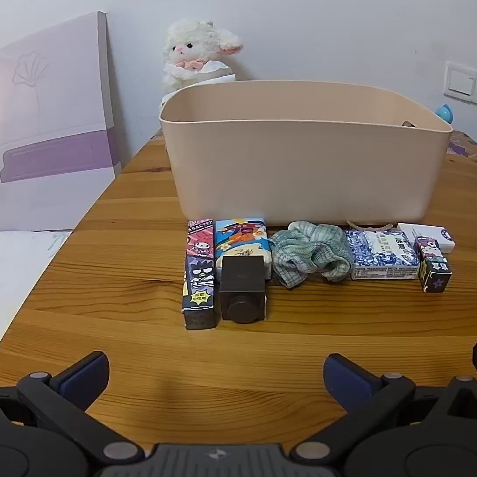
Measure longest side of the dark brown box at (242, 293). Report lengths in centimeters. Estimated 5.2 centimeters.
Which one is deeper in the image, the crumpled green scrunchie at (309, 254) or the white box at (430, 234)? The white box, it's more distant.
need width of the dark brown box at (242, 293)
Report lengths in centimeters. Approximately 3.3 centimeters.
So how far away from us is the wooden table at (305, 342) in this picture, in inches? The depth is 9.1 inches.
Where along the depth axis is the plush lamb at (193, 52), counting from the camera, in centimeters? 52.3 centimeters, roughly.
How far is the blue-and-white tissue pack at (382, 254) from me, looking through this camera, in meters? The depth is 0.260 meters.
